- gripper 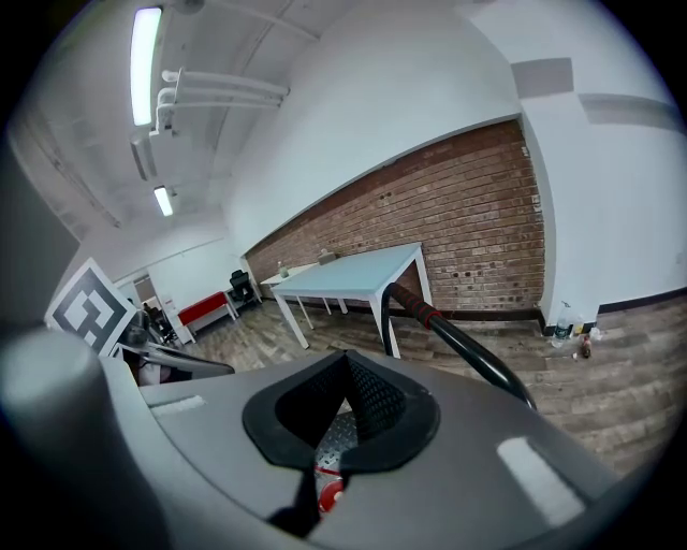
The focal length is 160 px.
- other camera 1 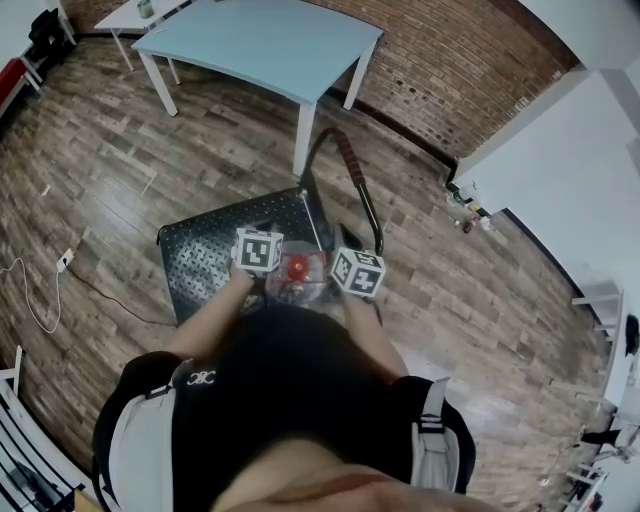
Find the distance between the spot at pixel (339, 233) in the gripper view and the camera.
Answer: 1.71 meters.
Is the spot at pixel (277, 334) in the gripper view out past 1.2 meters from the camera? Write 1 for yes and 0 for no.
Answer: 1
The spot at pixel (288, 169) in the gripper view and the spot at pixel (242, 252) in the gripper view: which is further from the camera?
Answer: The spot at pixel (242, 252) in the gripper view.
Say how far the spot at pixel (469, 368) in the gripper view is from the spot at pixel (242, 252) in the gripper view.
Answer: 4.75 meters.
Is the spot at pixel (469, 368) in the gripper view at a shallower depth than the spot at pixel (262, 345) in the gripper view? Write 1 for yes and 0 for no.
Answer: 1
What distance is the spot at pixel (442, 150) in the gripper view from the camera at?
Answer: 0.85 meters.
